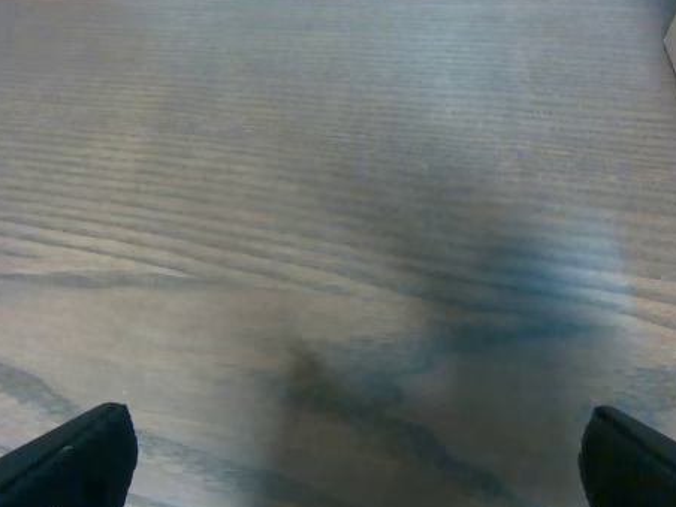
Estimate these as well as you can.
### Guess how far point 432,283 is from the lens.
0.192 m

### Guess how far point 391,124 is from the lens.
0.230 m

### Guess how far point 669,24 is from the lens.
0.232 m

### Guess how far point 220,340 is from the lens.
0.196 m

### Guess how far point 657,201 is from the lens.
0.192 m

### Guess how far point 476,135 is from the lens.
0.220 m

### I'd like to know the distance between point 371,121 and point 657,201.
0.128 m

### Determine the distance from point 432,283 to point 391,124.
0.083 m

